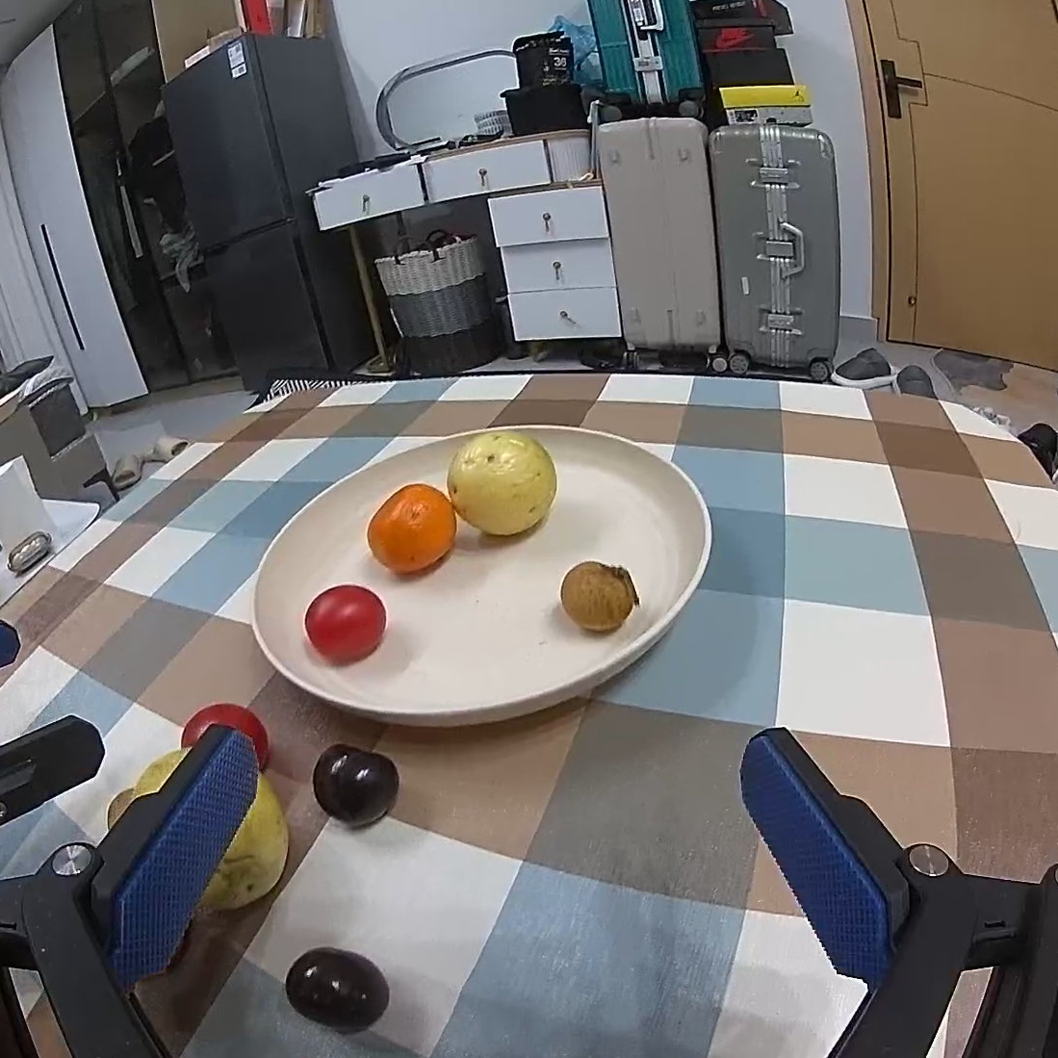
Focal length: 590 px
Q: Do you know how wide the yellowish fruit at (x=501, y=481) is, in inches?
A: 2.0
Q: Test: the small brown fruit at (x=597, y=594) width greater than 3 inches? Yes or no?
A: No.
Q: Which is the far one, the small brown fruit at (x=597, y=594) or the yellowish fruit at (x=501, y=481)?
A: yellowish fruit
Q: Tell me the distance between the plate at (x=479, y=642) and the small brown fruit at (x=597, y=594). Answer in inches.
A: 2.1
